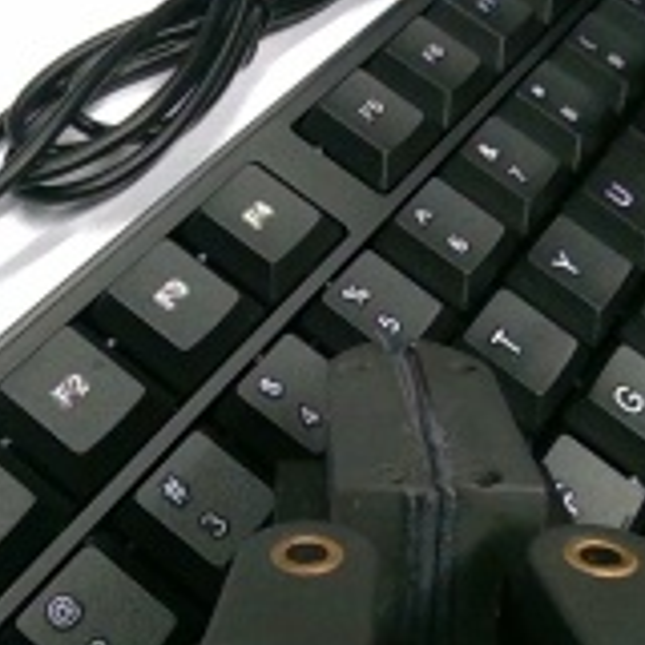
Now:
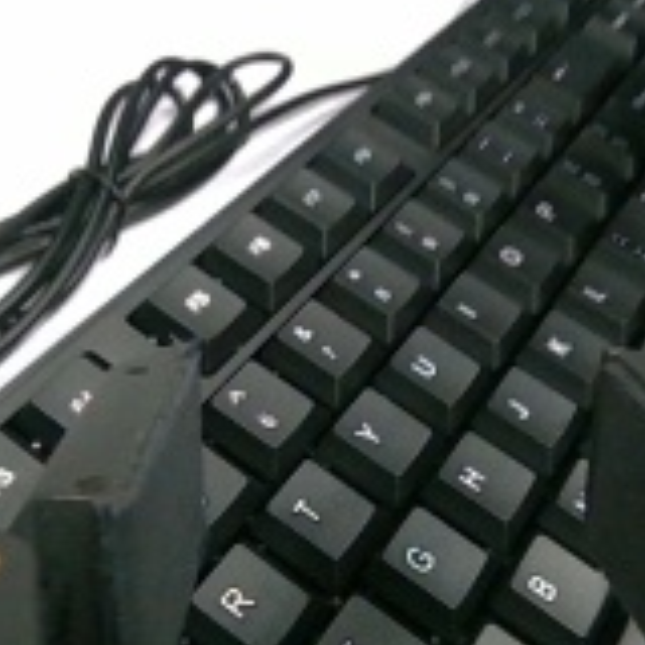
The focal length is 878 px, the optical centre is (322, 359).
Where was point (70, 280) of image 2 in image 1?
[216, 84]
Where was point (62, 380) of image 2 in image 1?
[230, 191]
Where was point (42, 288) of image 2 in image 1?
[187, 93]
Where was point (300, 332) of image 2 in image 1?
[484, 150]
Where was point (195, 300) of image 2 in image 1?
[368, 108]
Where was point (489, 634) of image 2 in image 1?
out of view
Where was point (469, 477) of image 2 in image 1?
out of view
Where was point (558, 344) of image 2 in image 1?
out of view
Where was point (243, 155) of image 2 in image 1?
out of view
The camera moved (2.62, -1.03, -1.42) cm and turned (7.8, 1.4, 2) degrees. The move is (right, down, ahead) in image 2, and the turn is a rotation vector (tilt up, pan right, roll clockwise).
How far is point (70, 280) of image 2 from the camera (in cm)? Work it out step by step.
In image 1: (216, 84)
Lens distortion: small
Without the rotation = (216, 84) rotated by (-7.8, -1.4, -2) degrees = (191, 214)
Shift in x = 191 - 70 = 121 px
Pixels from centre = 191 - 322 = -131 px
Depth = (focal length * move right - pixels from centre * move ahead) / shift = (878 * 2.62 - (-131) * (-1.42)) / 121 = (2300.36 - 186.02) / 121 = 2114.34 / 121 = 17.5 cm
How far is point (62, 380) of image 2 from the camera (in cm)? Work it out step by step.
In image 1: (230, 191)
Lens distortion: small
Without the rotation = (230, 191) rotated by (-7.8, -1.4, -2) degrees = (206, 316)
Shift in x = 206 - 62 = 144 px
Pixels from centre = 206 - 322 = -116 px
Depth = (focal length * move right - pixels from centre * move ahead) / shift = (878 * 2.62 - (-116) * (-1.42)) / 144 = (2300.36 - 164.72) / 144 = 2135.64 / 144 = 14.8 cm
